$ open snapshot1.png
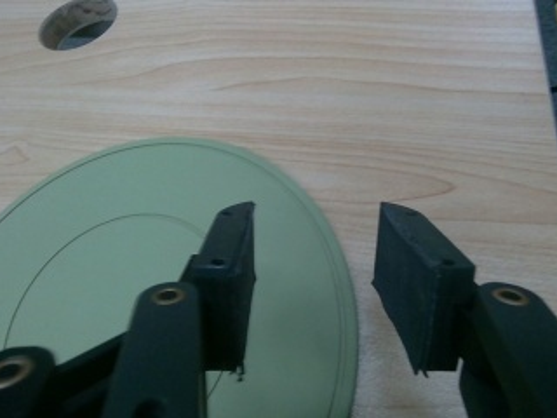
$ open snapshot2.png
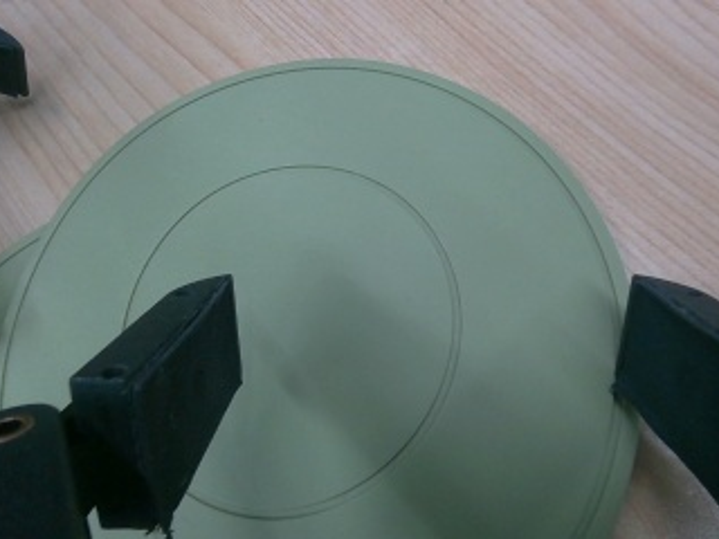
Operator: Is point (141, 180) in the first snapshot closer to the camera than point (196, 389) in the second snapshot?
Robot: nope
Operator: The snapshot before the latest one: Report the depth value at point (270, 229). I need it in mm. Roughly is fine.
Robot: approx. 142 millimeters
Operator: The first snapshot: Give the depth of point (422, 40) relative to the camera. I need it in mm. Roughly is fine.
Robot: approx. 178 millimeters
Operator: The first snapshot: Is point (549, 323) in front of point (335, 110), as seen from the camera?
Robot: yep
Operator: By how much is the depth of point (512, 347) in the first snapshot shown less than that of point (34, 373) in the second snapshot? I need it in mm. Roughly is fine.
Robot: 58 millimeters
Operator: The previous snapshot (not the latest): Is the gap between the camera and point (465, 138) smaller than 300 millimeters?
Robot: yep
